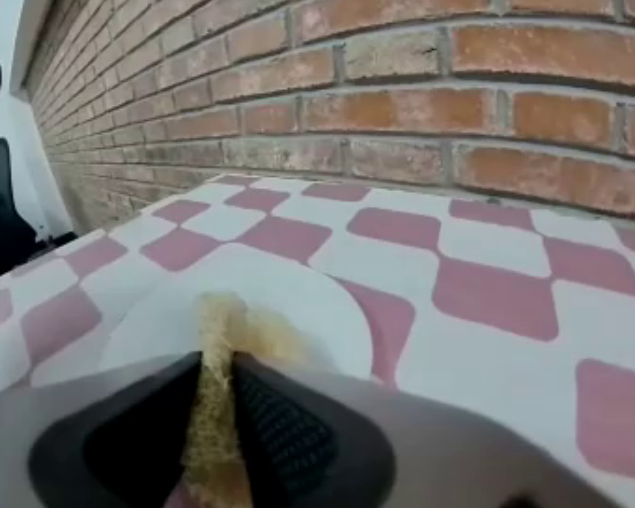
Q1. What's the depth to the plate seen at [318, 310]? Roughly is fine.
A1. 7 inches

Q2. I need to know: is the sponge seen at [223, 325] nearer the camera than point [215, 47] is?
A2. yes

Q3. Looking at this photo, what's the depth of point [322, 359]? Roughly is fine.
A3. 6 inches

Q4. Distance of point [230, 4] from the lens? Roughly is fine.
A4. 13 inches

